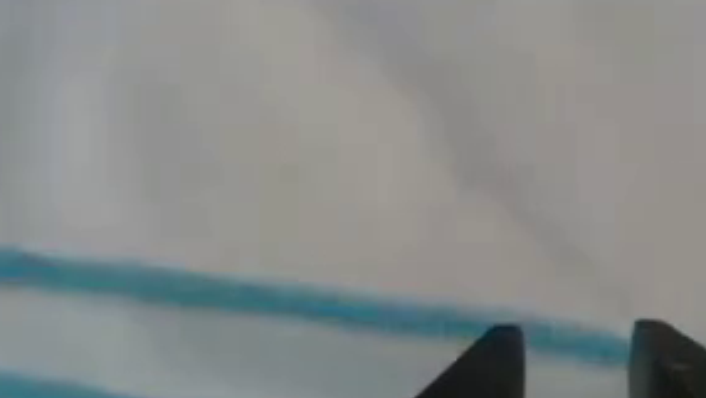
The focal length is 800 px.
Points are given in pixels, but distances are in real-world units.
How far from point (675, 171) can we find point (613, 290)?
28 millimetres

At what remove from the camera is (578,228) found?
0.153 meters

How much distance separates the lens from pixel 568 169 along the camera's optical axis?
15.5 centimetres

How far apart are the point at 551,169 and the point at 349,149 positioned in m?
0.040

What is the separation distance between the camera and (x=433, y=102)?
0.527ft

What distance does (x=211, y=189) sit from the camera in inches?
6.36

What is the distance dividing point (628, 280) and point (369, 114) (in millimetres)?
61

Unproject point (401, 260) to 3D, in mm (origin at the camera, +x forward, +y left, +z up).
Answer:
(155, -10, -12)

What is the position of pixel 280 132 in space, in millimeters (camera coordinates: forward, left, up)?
(162, 13, 13)

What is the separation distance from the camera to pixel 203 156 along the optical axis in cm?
16.3

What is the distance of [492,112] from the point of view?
0.159 metres

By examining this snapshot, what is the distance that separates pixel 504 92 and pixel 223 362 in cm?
7.5

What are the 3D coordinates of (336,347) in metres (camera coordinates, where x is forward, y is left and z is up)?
(0.153, 0.002, -0.028)

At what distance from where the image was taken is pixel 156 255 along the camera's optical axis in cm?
16.0

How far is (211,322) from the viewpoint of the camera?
0.512ft

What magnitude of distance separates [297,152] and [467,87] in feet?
0.118

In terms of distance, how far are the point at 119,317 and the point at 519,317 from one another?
0.245 ft

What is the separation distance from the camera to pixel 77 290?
160 millimetres
